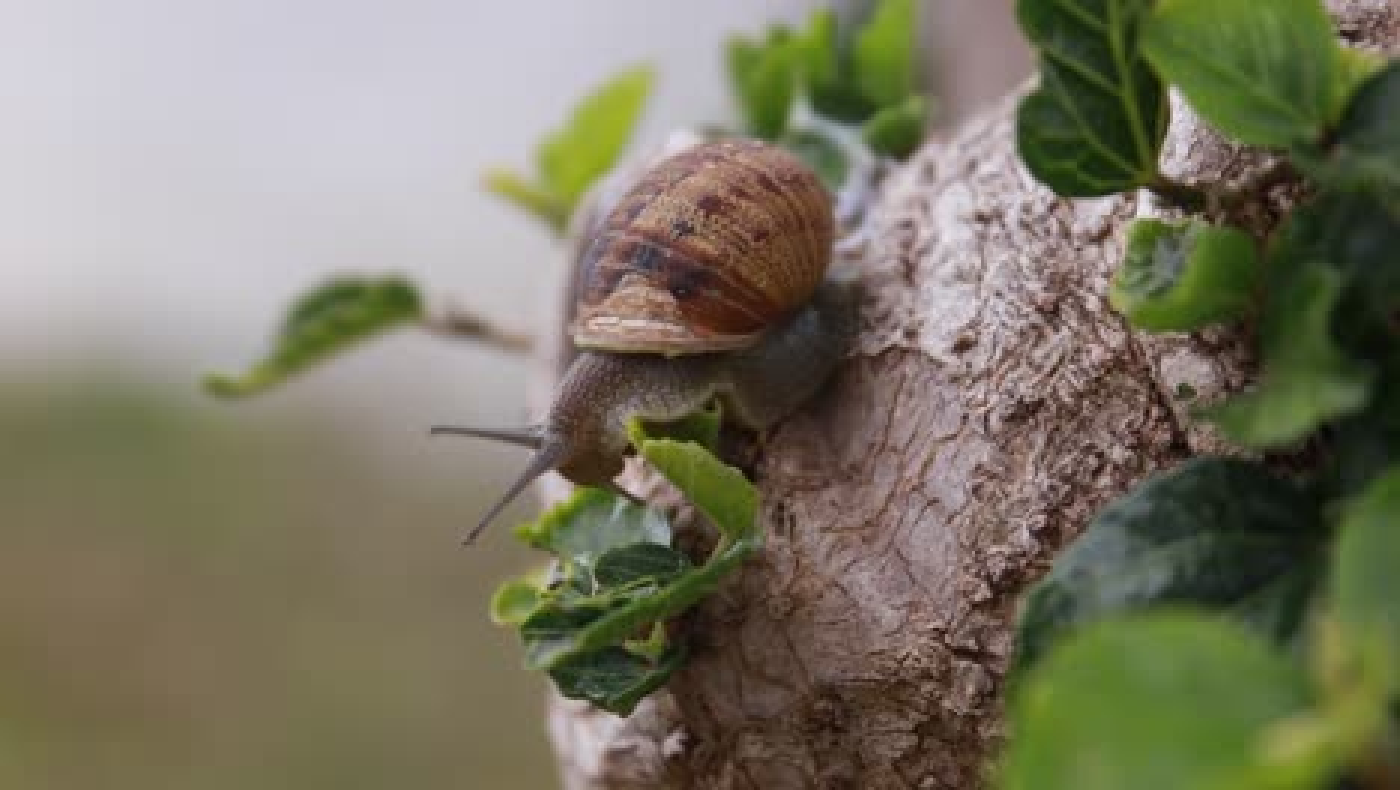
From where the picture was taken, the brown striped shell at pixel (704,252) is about 293 millimetres away.
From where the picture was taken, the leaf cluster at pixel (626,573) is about 272 millimetres away.
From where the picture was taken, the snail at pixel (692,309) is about 295 millimetres away.
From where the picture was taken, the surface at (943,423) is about 277 millimetres away.
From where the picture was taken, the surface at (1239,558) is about 227 millimetres away.
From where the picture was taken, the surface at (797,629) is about 278 millimetres away.
